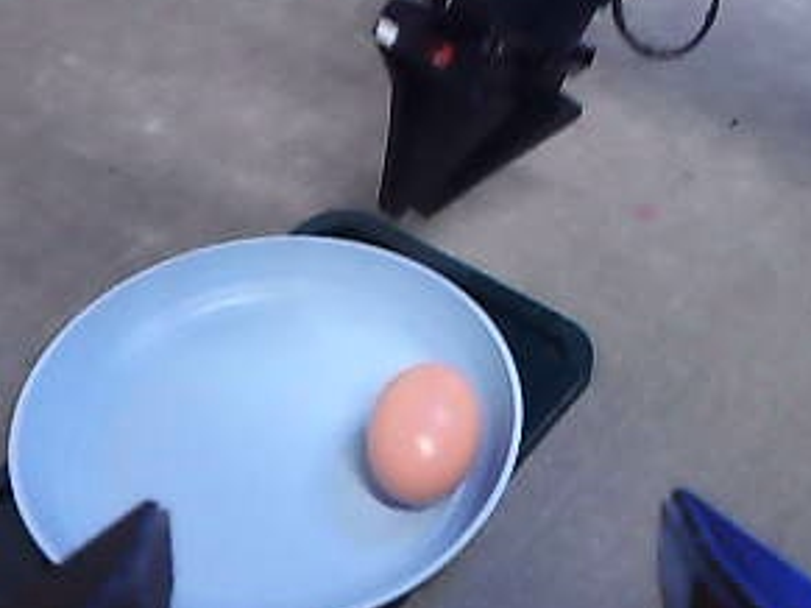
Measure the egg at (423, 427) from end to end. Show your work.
Physical size ≈ 5.8 cm
Opposite edges: (423, 363), (423, 506)
Size in pixels = 506 - 363 = 143 px
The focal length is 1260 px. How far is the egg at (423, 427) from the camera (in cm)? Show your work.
Distance = focal length * physical size / size in pixels = 1260 * 5.8 / 143 = 51.1 cm
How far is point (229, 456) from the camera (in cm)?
52.6
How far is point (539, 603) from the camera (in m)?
0.476
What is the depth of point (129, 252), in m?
0.630
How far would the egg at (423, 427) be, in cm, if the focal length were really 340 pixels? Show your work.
Distance = focal length * physical size / size in pixels = 340 * 5.8 / 143 = 13.8 cm
